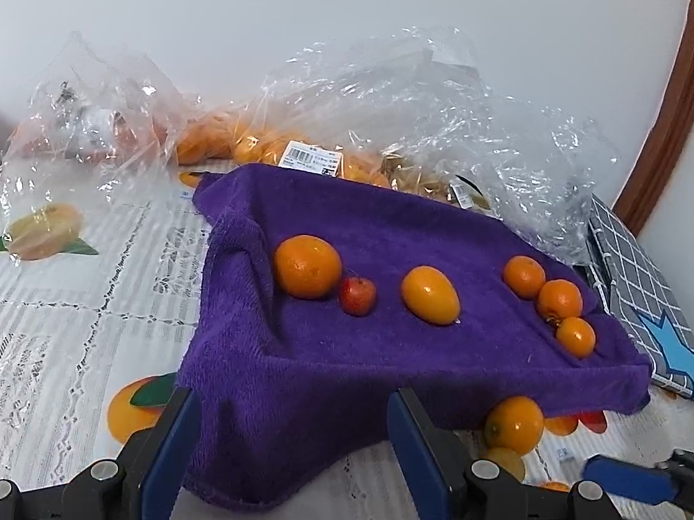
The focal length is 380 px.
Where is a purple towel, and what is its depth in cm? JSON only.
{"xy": [295, 380], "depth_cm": 14.2}
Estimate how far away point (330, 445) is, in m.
0.154
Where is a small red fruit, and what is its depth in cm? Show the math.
Position in the image: (357, 293)
Endpoints: (357, 277), (357, 316)
Apparent span = 316 - 277 = 39 px
Physical span ≈ 2.3 cm
Depth = focal length · physical span / apparent span = 380 · 2.3 / 39 = 22.4 cm
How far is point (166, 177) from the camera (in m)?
0.319
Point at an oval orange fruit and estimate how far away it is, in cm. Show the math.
Position in the image: (305, 262)
Endpoints: (307, 234), (307, 299)
Apparent span = 299 - 234 = 65 px
Physical span ≈ 3.8 cm
Depth = focal length · physical span / apparent span = 380 · 3.8 / 65 = 22.2 cm
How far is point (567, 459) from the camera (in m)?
0.179
